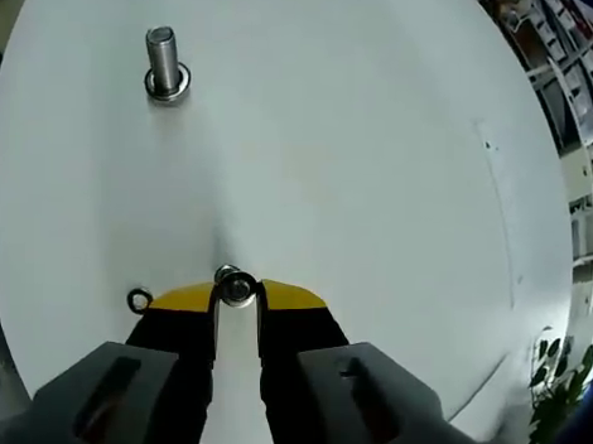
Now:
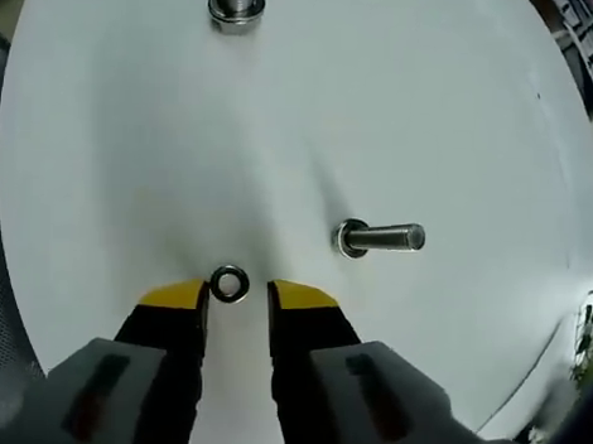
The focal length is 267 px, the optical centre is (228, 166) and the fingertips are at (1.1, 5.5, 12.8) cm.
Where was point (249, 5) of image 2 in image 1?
[174, 85]
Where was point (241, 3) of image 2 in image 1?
[168, 83]
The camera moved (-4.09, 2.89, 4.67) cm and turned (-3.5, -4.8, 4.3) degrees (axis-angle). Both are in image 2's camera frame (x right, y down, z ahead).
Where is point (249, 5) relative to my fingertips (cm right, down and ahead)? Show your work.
Match in image 1: (174, 85)
Lens distortion: too large to triangulate
Depth by eye: about 14.3 cm
Right of the camera: about 1.2 cm
Down from the camera: about -9.9 cm
From the fingertips = (right, down, depth) - fingertips = (1.2, -9.9, 14.3) - (1.1, 5.5, 12.8) = (0.1, -15.4, 1.5) cm
Would the fingertips close on that exact spot? no
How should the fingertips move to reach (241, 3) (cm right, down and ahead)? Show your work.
Match in image 1: (168, 83)
Lens distortion: too large to triangulate
Depth by eye: about 13.9 cm
Right of the camera: about 0.8 cm
Down from the camera: about -9.8 cm
From the fingertips = (right, down, depth) - fingertips = (0.8, -9.8, 13.9) - (1.1, 5.5, 12.8) = (-0.3, -15.3, 1.1) cm
Would the fingertips close on that exact spot? no
